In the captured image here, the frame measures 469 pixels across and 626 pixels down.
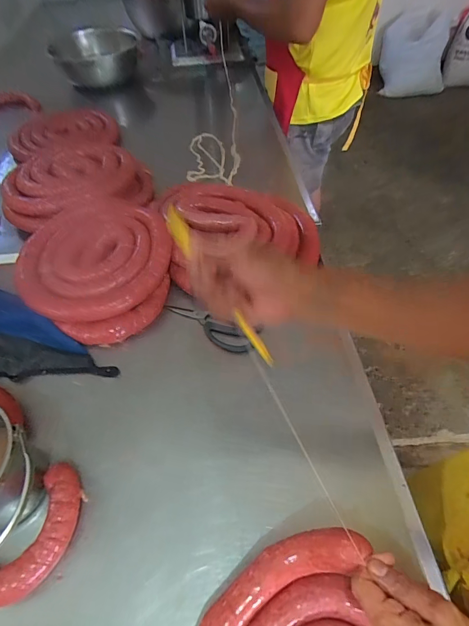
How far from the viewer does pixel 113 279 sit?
632mm

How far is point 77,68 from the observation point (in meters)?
1.11

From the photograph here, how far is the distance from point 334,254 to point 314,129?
2.745 ft

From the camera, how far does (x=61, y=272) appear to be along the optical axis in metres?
0.64

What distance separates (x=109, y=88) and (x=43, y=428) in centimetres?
113.5

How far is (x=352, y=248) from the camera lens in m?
1.97

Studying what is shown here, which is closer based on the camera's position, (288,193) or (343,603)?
(343,603)

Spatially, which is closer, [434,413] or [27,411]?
[27,411]

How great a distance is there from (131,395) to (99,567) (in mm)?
224

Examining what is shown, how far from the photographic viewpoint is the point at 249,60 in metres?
1.36

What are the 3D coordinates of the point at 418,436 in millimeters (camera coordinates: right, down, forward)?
(676, 455, 1325)

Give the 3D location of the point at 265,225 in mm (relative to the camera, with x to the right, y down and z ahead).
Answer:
(60, -170, 705)

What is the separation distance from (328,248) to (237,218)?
1.33 meters

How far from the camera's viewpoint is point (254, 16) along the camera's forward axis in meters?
0.87

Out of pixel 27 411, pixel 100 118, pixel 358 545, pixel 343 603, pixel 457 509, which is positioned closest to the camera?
pixel 358 545

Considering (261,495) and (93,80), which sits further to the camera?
(93,80)

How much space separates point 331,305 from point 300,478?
0.27m

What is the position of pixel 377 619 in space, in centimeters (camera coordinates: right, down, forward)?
(12.0, 25.7, 30.3)

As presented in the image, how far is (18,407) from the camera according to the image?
544 mm

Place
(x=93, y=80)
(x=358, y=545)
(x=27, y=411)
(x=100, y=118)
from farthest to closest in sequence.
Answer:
(x=93, y=80) → (x=100, y=118) → (x=27, y=411) → (x=358, y=545)

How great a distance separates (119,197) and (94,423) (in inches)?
18.39

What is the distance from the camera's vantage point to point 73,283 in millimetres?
628

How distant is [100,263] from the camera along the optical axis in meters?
0.65
